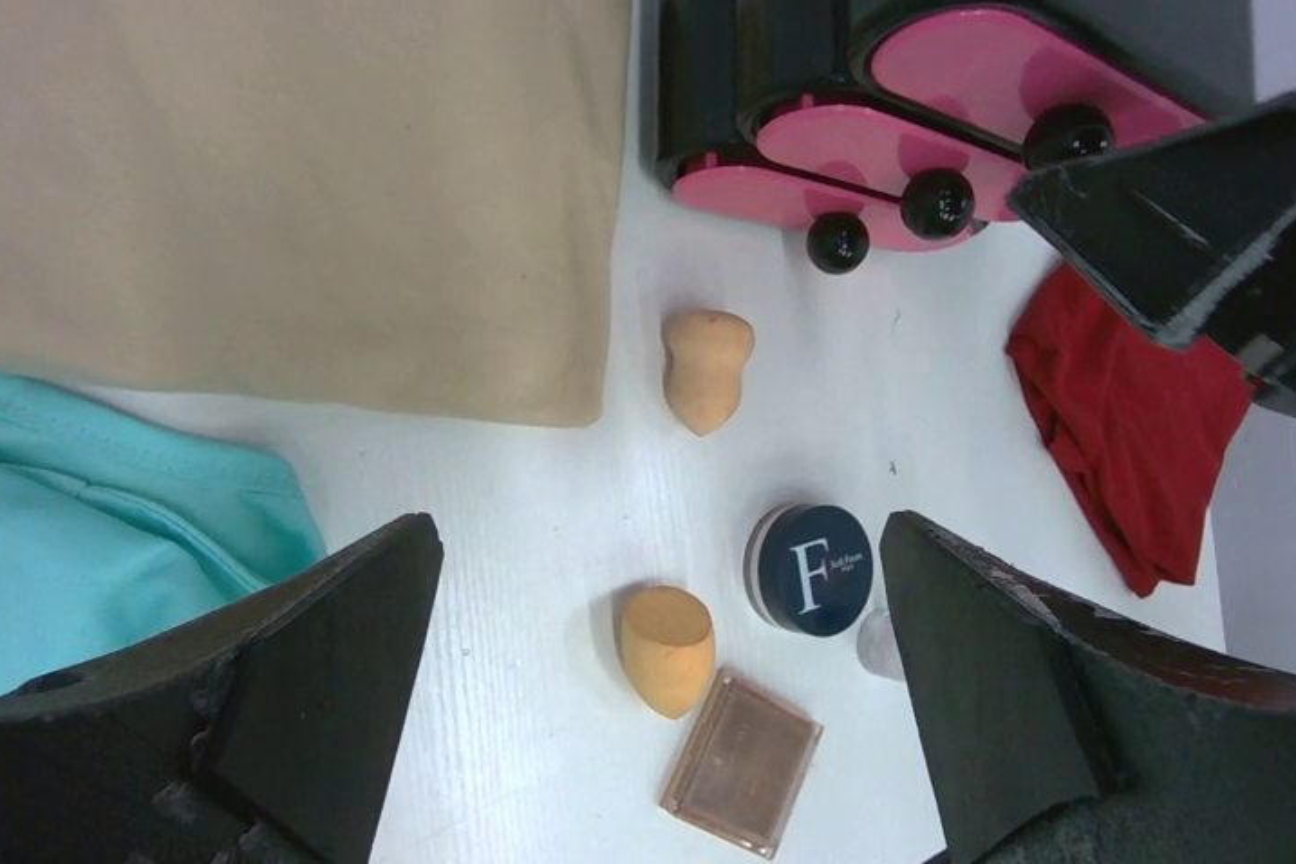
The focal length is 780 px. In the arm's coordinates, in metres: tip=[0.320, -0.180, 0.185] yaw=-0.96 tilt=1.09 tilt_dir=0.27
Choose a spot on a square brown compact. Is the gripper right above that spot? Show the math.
Square brown compact: pixel (743, 763)
Where the gripper would land: (424, 525)
Offset right in the picture ≈ 0.155 m
Offset up in the picture ≈ -0.112 m
Picture right, in the arm's axes = (cos(yaw), sin(yaw)) = (cos(-0.96), sin(-0.96)) = (0.574, -0.819)
Picture up, in the arm's axes = (-sin(yaw), cos(yaw)) = (0.819, 0.574)
Move = offset right * picture right + offset up * picture up = 0.155 * (0.574, -0.819) + (-0.112) * (0.819, 0.574) = (-0.003, -0.191) m
New position = tip + move = (0.320, -0.180) + (-0.003, -0.191) = (0.317, -0.371) m
Length of the move = sqrt((-0.003)^2 + (-0.191)^2) = 0.191 m
Lined up (within 0.02 m)? 0.191 >= 0.02, so no
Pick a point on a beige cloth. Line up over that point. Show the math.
Beige cloth: pixel (264, 196)
Where the gripper would land: (424, 525)
Offset right in the picture ≈ -0.058 m
Offset up in the picture ≈ 0.109 m
Picture right, in the arm's axes = (cos(yaw), sin(yaw)) = (cos(-0.96), sin(-0.96)) = (0.574, -0.819)
Picture up, in the arm's axes = (-sin(yaw), cos(yaw)) = (0.819, 0.574)
Move = offset right * picture right + offset up * picture up = -0.058 * (0.574, -0.819) + 0.109 * (0.819, 0.574) = (0.056, 0.110) m
New position = tip + move = (0.320, -0.180) + (0.056, 0.110) = (0.376, -0.070) m
Length of the move = sqrt(0.056^2 + 0.110^2) = 0.123 m
Lined up already (within 0.02 m)? 0.123 >= 0.02, so no
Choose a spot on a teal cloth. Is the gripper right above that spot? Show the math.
Teal cloth: pixel (89, 525)
Where the gripper would land: (424, 525)
Offset right in the picture ≈ -0.098 m
Offset up in the picture ≈ 0.001 m
Picture right, in the arm's axes = (cos(yaw), sin(yaw)) = (cos(-0.96), sin(-0.96)) = (0.574, -0.819)
Picture up, in the arm's axes = (-sin(yaw), cos(yaw)) = (0.819, 0.574)
Move = offset right * picture right + offset up * picture up = -0.098 * (0.574, -0.819) + 0.001 * (0.819, 0.574) = (-0.055, 0.081) m
New position = tip + move = (0.320, -0.180) + (-0.055, 0.081) = (0.265, -0.099) m
Length of the move = sqrt((-0.055)^2 + 0.081^2) = 0.098 m
Lined up (within 0.02 m)? 0.098 >= 0.02, so no
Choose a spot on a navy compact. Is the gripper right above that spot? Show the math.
Navy compact: pixel (807, 548)
Where the gripper would land: (424, 525)
Offset right in the picture ≈ 0.178 m
Offset up in the picture ≈ -0.012 m
Picture right, in the arm's axes = (cos(yaw), sin(yaw)) = (cos(-0.96), sin(-0.96)) = (0.574, -0.819)
Picture up, in the arm's axes = (-sin(yaw), cos(yaw)) = (0.819, 0.574)
Move = offset right * picture right + offset up * picture up = 0.178 * (0.574, -0.819) + (-0.012) * (0.819, 0.574) = (0.092, -0.153) m
New position = tip + move = (0.320, -0.180) + (0.092, -0.153) = (0.412, -0.333) m
Length of the move = sqrt(0.092^2 + (-0.153)^2) = 0.179 m
Lined up (within 0.02 m)? 0.179 >= 0.02, so no
